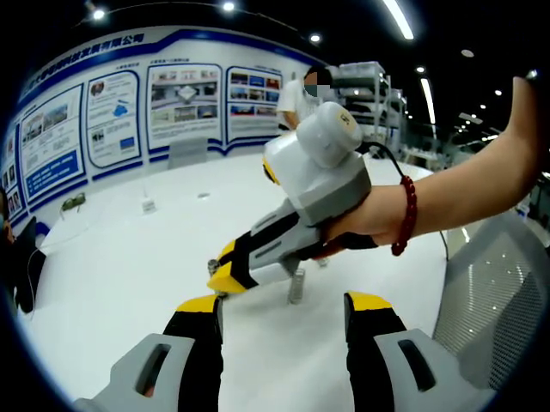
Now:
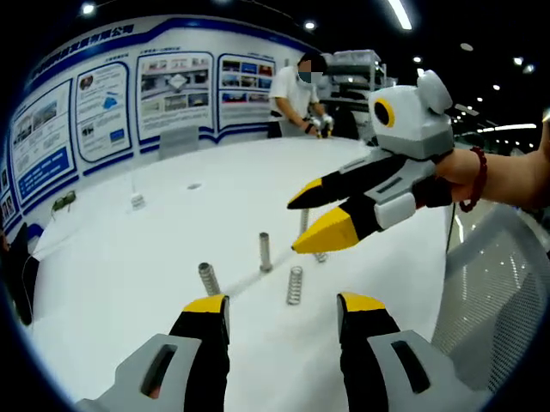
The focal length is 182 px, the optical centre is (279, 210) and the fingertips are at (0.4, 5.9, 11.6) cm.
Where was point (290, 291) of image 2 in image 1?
[293, 291]
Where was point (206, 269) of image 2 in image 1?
[215, 265]
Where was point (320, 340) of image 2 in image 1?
[322, 338]
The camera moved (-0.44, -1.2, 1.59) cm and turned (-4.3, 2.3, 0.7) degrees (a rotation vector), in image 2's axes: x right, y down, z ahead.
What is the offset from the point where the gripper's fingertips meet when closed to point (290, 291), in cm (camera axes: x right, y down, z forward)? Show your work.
Match in image 1: (293, 291)
Lens distortion: small
Corrected for the turn = (293, 291) rotated by (4.3, -2.3, -0.7) degrees = (286, 275)
Disparity in y = 275 − 291 = -16 px
Pixels from centre = 275 − 210 = 65 px
Depth = (focal length × move down − pixels from centre × move ahead) ÷ disparity = (182 × (-1.2) − 65 × 1.59) ÷ (-16) = (-218.4 − 103.35) ÷ (-16) = -321.75 ÷ (-16) = 20.1 cm
Right of the camera ≈ 1.3 cm
Down from the camera ≈ 9.6 cm
From the fingertips = (right, down, depth) − fingertips = (1.3, 9.6, 20.1) − (0.4, 5.9, 11.6) = (0.9, 3.7, 8.5) cm
If I closed now, would that point be between the fingertips? no
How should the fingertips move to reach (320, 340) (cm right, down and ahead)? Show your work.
Match in image 1: (322, 338)
Lens distortion: too large to triangulate
Depth by eye ≈ 14.5 cm
Right of the camera ≈ 4.1 cm
Down from the camera ≈ 13.0 cm
From the fingertips = (right, down, depth) − fingertips = (4.1, 13.0, 14.5) − (0.4, 5.9, 11.6) = (3.7, 7.1, 2.9) cm
If I closed now, would that point be between the fingertips? no
